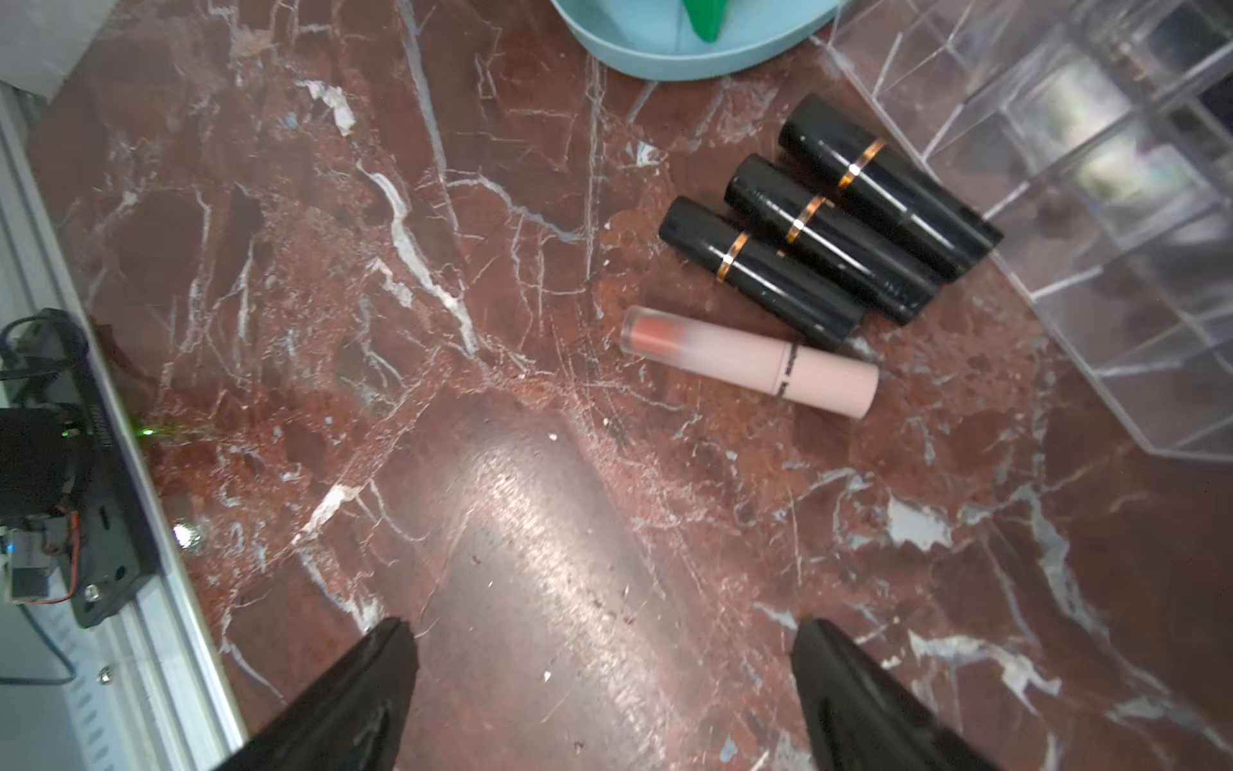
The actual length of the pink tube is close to 9 centimeters.
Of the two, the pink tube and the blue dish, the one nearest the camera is the pink tube.
